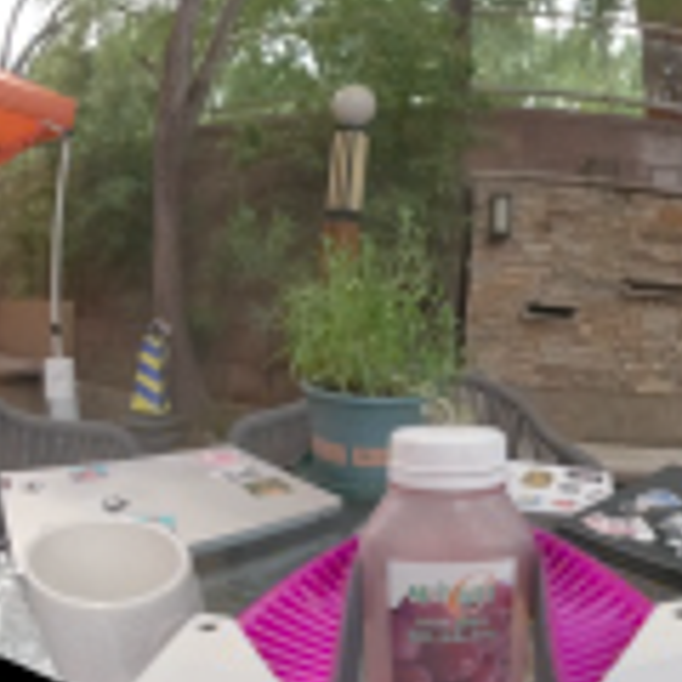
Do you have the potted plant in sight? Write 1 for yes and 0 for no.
1
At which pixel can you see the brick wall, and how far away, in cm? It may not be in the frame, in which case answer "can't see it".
(662, 258), 265 cm
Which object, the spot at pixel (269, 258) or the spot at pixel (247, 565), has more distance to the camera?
the spot at pixel (269, 258)
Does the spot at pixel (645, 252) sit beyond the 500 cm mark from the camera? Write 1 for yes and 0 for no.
0
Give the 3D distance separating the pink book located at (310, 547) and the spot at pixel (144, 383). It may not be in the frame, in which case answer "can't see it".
can't see it
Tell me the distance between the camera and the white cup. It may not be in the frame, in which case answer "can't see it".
22 cm
